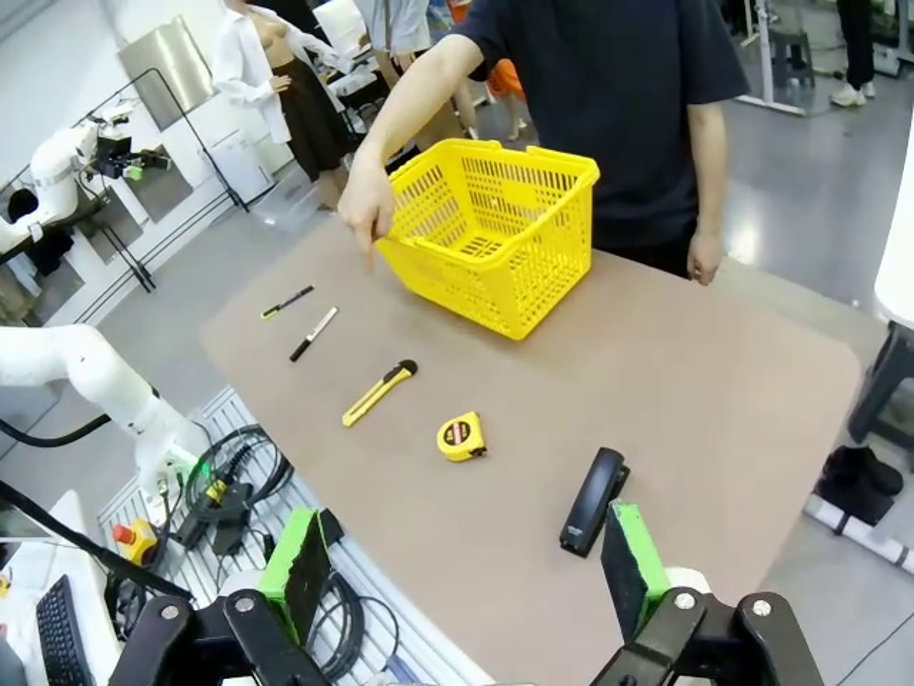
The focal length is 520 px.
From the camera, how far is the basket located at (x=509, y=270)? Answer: 25.2 in.
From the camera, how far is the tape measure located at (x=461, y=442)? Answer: 25.9 in.
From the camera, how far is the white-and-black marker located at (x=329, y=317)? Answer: 38.3 in.
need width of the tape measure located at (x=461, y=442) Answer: 2.3 in.
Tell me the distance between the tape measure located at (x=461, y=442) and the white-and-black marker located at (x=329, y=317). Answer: 17.4 in.
